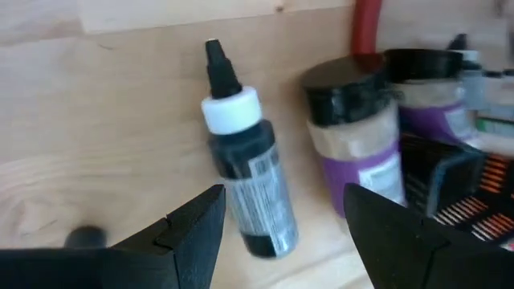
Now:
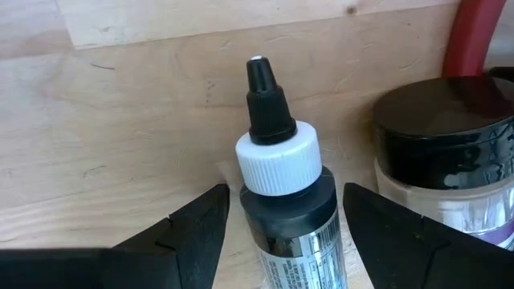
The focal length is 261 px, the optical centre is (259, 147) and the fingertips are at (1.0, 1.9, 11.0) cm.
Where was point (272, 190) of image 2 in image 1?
[227, 130]
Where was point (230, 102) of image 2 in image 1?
[195, 74]
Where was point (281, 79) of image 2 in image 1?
[231, 57]
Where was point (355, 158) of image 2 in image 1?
[291, 118]
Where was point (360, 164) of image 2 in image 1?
[295, 123]
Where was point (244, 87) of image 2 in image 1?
[204, 61]
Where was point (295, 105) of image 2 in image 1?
[242, 78]
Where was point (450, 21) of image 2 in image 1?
[350, 18]
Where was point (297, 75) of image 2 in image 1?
[243, 56]
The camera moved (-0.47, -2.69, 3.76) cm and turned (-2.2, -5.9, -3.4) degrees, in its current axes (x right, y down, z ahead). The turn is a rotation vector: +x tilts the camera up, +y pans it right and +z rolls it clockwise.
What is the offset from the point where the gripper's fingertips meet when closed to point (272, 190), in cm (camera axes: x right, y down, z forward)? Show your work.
In image 1: (227, 130)
Lens distortion: small
With the camera's turn undone = (227, 130) rotated by (2.2, 5.9, 3.4) degrees = (255, 119)
Parallax in y = 119 - 190 = -71 px
Pixels from centre = 119 - 147 = -28 px
Depth = (focal length * move down - pixels from centre * move ahead) / parallax = (261 * (-2.69) - (-28) * 3.76) / (-71) = (-702.09 - (-105.28)) / (-71) = -596.81 / (-71) = 8.4 cm
Right of the camera = (x - centre x) * depth / focal length = (272 - 259) * 8.4 / 261 = 0.4 cm
Down from the camera = (y - centre y) * depth / focal length = (190 - 147) * 8.4 / 261 = 1.4 cm
Offset = (right, down, depth) - fingertips = (0.4, 1.4, 8.4) - (1.0, 1.9, 11.0) = (-0.6, -0.5, -2.6) cm
Between the fingers? maybe
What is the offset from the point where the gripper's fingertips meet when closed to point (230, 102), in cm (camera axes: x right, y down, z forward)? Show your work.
In image 1: (195, 74)
Lens distortion: small
With the camera's turn undone = (195, 74) rotated by (2.2, 5.9, 3.4) degrees = (227, 62)
Parallax in y = 62 - 102 = -40 px
Pixels from centre = 62 - 147 = -85 px
Depth = (focal length * move down - pixels from centre * move ahead) / parallax = (261 * (-2.69) - (-85) * 3.76) / (-40) = (-702.09 - (-319.6)) / (-40) = -382.49 / (-40) = 9.6 cm
Right of the camera = (x - centre x) * depth / focal length = (230 - 259) * 9.6 / 261 = -1.1 cm
Down from the camera = (y - centre y) * depth / focal length = (102 - 147) * 9.6 / 261 = -1.7 cm
Offset = (right, down, depth) - fingertips = (-1.1, -1.7, 9.6) - (1.0, 1.9, 11.0) = (-2.1, -3.6, -1.4) cm
Between the fingers? no
